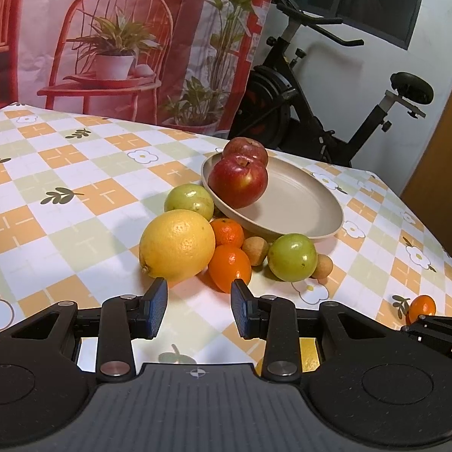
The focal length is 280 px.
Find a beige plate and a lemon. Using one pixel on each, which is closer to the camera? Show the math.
Beige plate: pixel (295, 203), depth ≈ 37.3 cm
Lemon: pixel (177, 241), depth ≈ 20.2 cm
Comparison: 20.2 < 37.3
Answer: lemon
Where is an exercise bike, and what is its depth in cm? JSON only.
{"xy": [274, 90], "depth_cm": 123.9}
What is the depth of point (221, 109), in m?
1.25
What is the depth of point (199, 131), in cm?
125.4
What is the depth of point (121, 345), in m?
0.07
